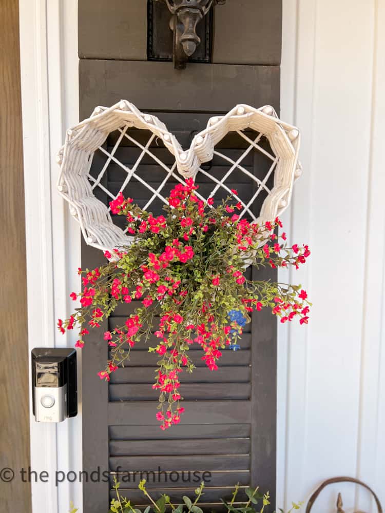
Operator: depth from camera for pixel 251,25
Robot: 0.712 meters.
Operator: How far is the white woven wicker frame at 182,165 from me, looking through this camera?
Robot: 0.642 meters.
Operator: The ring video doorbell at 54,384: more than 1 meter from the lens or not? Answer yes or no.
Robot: No.
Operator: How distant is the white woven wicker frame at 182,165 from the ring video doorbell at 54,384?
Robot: 0.455 meters.
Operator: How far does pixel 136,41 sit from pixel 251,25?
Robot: 0.193 meters.
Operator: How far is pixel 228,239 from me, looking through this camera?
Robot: 0.615 meters.
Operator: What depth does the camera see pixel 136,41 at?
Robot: 0.708 meters.
